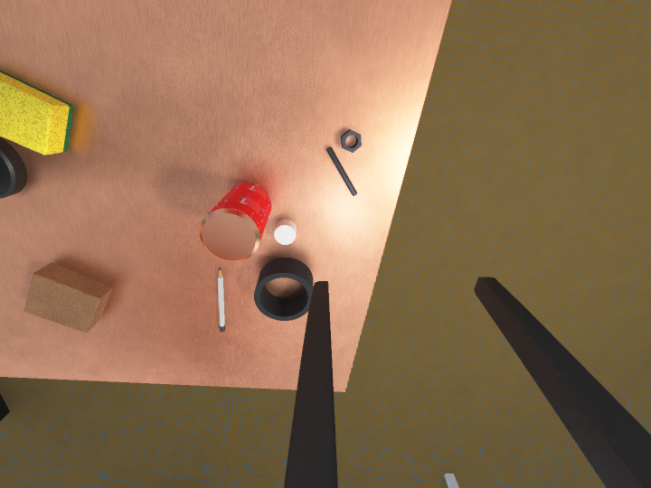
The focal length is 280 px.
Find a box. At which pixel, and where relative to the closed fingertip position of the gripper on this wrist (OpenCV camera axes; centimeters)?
(67, 297), offset (-43.6, 6.6, 30.9)

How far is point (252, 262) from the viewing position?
45.9 cm

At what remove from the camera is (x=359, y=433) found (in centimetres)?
199.9

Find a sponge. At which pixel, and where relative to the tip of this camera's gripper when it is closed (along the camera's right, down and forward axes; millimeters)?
(33, 117), offset (-370, -165, 198)

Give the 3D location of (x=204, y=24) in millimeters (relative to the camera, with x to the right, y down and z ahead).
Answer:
(-139, -253, 317)

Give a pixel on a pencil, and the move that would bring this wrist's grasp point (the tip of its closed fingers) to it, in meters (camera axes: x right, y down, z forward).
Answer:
[221, 301], offset (-0.215, 0.082, 0.359)

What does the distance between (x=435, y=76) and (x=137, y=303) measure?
1166 millimetres

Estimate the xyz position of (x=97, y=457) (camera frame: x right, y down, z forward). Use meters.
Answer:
(-1.609, 1.507, 1.939)

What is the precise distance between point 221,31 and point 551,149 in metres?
1.380

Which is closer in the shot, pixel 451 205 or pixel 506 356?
pixel 451 205

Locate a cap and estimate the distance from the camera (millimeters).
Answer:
(285, 231), 410 millimeters

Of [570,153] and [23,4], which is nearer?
[23,4]

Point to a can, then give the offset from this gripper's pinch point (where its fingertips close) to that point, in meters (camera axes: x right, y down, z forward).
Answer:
[236, 223], offset (-0.130, -0.040, 0.178)

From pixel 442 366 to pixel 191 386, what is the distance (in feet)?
5.116

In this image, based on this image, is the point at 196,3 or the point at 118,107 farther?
the point at 118,107

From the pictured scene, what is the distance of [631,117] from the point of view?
1130mm

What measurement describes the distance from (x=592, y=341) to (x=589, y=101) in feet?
4.788

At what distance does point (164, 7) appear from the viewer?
12.13 inches

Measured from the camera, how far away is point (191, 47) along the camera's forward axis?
32.6cm

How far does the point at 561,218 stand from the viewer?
1316 mm

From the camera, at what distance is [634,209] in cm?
131.8

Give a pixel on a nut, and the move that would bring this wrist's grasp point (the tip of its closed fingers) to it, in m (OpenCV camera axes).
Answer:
(355,145), offset (0.008, -0.152, 0.255)

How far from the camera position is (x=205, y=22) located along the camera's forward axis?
31.6 cm
